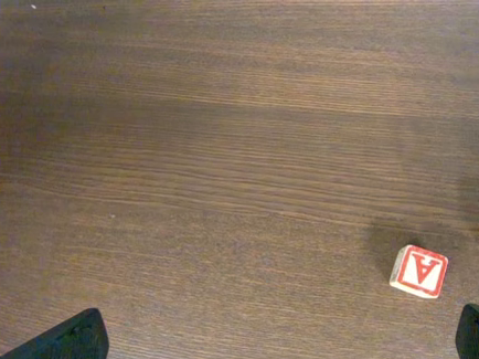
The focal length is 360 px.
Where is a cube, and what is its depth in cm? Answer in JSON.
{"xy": [419, 272], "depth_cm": 25.6}
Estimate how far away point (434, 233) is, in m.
0.29
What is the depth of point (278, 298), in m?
0.29
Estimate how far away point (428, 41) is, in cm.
34.3
